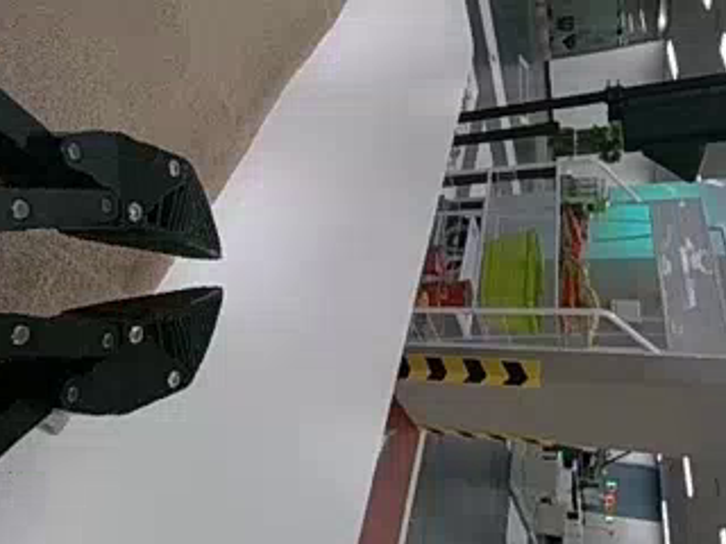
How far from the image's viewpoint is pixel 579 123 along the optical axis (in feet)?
29.507

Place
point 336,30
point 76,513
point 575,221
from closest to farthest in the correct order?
point 76,513 → point 336,30 → point 575,221

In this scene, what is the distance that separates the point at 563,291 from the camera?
1.624 metres

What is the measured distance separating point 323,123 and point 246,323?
21.4cm

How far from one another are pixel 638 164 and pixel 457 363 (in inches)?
316.16

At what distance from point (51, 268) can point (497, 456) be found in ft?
18.492

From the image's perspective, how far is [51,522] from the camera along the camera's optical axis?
0.236m

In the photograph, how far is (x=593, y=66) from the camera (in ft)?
30.366

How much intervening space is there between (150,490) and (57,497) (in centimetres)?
5.6

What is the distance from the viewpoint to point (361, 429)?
0.530m

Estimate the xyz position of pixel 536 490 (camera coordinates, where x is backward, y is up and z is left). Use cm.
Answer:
(-649.3, -294.9, -233.8)

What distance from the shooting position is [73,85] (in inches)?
9.80

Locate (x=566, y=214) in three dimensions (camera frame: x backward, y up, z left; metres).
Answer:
(-1.845, 0.222, -0.779)

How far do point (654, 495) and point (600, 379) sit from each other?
960.0cm

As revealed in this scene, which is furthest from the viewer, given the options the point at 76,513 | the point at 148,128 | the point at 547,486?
the point at 547,486

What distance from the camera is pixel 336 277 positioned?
1.607 ft

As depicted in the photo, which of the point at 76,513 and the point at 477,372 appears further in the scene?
the point at 477,372

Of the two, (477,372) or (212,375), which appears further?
(477,372)

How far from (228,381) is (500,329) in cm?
175.6

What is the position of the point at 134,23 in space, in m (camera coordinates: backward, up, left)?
(-0.280, 0.139, 0.127)

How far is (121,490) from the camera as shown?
10.57 inches

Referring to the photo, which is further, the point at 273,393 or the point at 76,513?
the point at 273,393

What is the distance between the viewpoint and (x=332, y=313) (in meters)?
0.478
